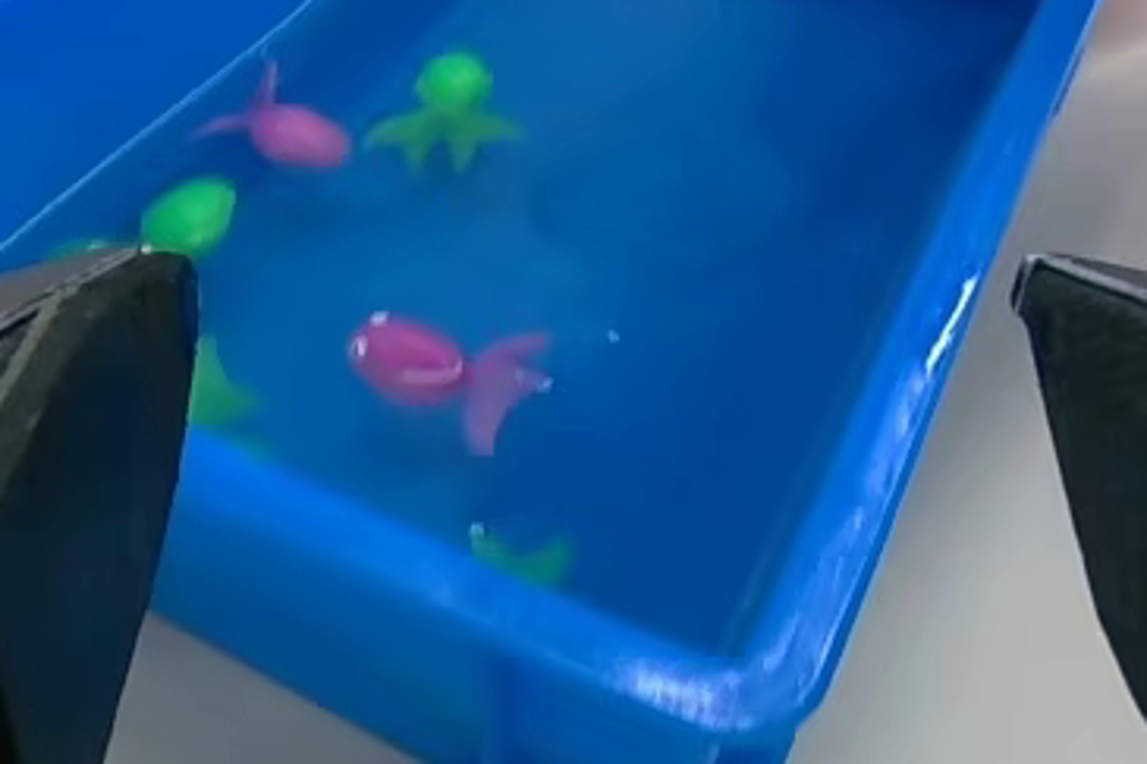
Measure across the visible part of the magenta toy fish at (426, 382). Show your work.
Real size ≈ 3.4 cm
Opposite edges: (355, 373), (526, 396)
Apparent size = √((526 − 355)² + (396 − 373)²) = 173 px
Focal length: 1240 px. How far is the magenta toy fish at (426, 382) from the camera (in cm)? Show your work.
Distance from the camera = focal length × real size / apparent size = 1240 × 3.4 / 173 = 24.4 cm
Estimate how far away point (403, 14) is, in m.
0.334
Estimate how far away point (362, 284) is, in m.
0.266
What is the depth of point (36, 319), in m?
0.073
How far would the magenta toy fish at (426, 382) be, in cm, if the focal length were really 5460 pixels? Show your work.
Distance from the camera = focal length × real size / apparent size = 5460 × 3.4 / 173 = 107.3 cm
